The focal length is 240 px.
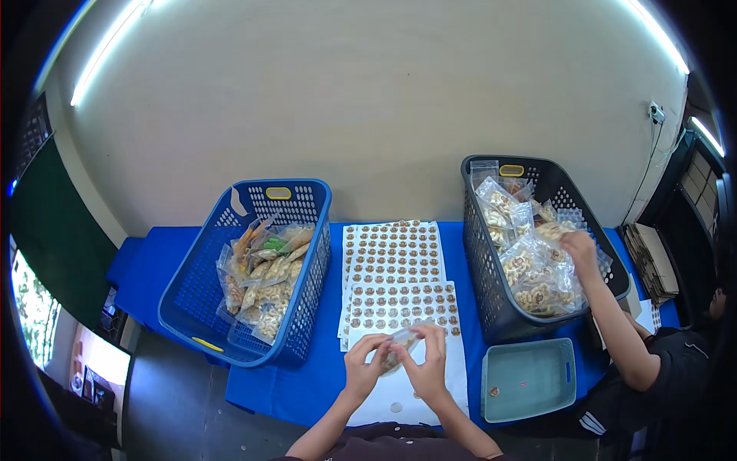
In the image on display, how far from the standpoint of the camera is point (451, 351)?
621 mm

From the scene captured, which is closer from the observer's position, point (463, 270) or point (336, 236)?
point (463, 270)

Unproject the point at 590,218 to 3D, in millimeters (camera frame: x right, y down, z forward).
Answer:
(688, -49, 499)

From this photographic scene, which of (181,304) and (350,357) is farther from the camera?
(181,304)

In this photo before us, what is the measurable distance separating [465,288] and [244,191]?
0.862 m

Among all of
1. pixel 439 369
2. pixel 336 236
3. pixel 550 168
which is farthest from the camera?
pixel 336 236

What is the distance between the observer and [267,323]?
0.677 meters

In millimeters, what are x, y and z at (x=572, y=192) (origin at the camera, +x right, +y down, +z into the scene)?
(695, -144, 588)

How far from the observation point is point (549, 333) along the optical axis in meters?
0.547

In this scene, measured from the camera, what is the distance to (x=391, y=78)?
0.660 meters

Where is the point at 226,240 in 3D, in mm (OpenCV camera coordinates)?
(-530, 22, 735)

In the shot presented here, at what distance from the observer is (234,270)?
28.85 inches

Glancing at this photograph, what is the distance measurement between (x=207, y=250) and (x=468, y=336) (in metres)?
0.880

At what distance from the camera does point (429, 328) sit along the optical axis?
346mm

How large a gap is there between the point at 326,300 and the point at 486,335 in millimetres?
528

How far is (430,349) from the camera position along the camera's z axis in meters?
0.313

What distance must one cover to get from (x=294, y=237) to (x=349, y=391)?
57.2 cm

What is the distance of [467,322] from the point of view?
0.674 m

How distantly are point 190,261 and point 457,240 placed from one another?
0.954m

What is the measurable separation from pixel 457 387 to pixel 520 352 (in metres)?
0.214

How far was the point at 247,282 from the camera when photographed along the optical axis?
0.745m

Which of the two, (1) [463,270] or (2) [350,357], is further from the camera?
(1) [463,270]

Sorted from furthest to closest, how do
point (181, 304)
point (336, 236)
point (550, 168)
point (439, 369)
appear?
point (336, 236), point (550, 168), point (181, 304), point (439, 369)
